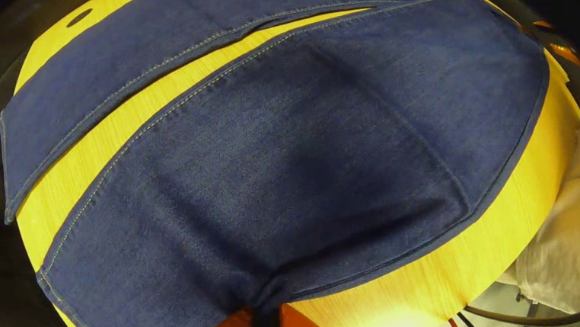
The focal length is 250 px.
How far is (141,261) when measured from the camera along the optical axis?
12.1 cm

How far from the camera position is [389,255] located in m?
0.119

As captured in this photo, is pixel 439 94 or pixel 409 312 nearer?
pixel 409 312

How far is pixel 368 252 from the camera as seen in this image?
0.393ft

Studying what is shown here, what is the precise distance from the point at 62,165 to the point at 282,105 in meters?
0.197

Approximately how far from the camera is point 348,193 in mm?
131

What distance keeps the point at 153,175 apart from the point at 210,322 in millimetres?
110

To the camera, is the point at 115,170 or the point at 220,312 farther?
the point at 115,170

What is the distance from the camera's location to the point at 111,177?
13.9 centimetres

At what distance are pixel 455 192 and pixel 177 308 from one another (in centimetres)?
19.3

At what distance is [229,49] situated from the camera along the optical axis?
167 mm

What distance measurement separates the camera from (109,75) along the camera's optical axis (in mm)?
162

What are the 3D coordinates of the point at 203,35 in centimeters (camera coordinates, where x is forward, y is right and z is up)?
(16.6, -6.5, 12.4)

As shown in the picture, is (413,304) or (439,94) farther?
(439,94)

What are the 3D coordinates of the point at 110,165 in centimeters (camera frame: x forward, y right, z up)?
(14.2, -12.8, 0.5)

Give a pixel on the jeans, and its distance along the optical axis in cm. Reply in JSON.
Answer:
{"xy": [270, 158], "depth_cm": 13.7}

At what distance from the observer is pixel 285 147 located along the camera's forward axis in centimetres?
13.9

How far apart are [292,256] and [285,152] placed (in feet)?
0.215
